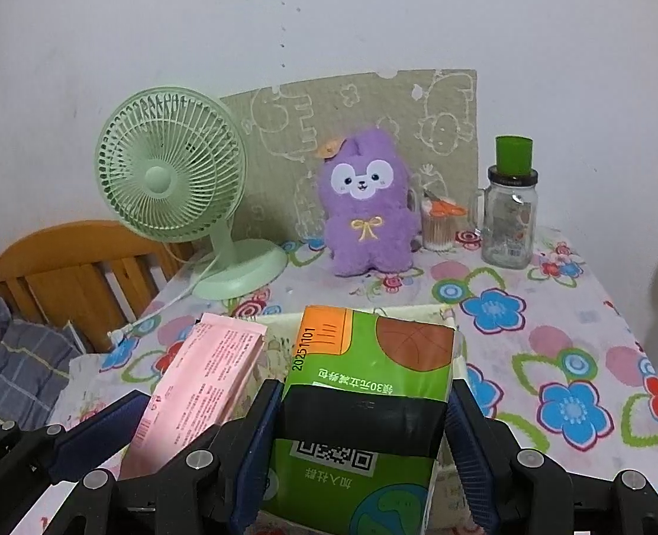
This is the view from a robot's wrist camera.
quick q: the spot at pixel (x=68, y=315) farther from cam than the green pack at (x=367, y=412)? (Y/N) Y
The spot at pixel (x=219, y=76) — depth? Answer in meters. About 0.550 meters.
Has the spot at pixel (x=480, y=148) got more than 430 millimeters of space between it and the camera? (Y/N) Y
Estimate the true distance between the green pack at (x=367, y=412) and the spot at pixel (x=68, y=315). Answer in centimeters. Roughly 110.9 centimeters in a straight line.
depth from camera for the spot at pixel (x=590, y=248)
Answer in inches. Somewhere near 22.8 inches.
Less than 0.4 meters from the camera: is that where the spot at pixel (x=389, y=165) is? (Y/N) N
